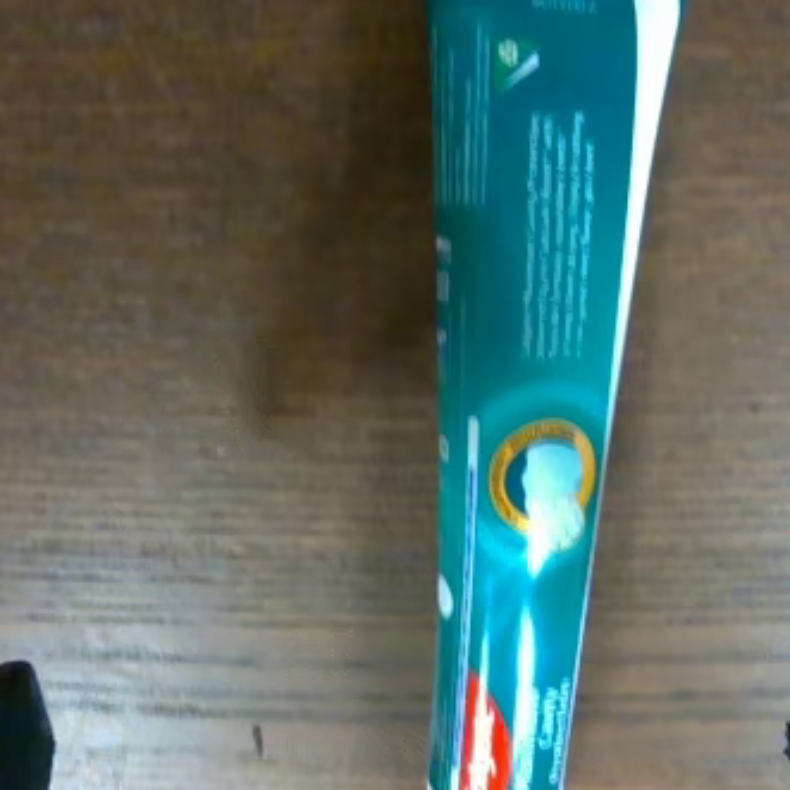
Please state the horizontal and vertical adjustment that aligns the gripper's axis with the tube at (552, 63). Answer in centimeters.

right 1.5 cm; up 7.1 cm

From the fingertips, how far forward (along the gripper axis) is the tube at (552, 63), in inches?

~1.2 in

